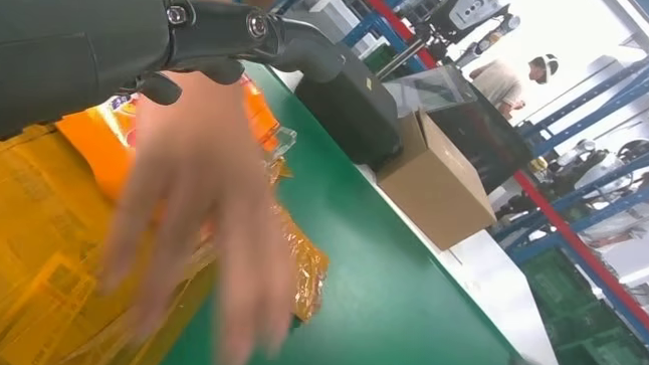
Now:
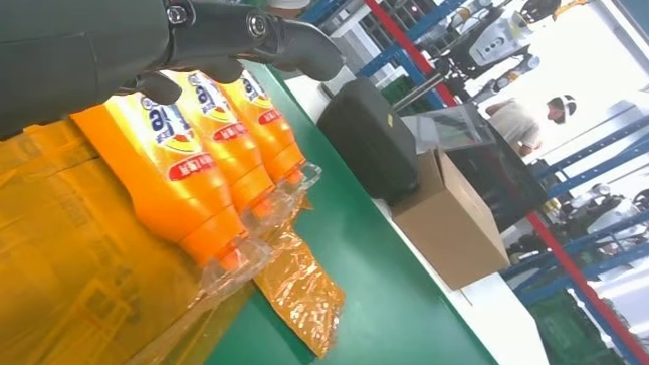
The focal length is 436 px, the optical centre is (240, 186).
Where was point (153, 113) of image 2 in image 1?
hidden
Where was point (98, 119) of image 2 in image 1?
hidden
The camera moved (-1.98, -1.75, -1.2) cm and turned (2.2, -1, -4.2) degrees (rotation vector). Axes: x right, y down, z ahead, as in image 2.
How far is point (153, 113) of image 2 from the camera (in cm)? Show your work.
Match in image 1: hidden, so can't triangulate
Depth by eye ≈ 35.3 cm
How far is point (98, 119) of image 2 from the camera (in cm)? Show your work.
Match in image 1: hidden, so can't triangulate
Depth by eye ≈ 35.5 cm
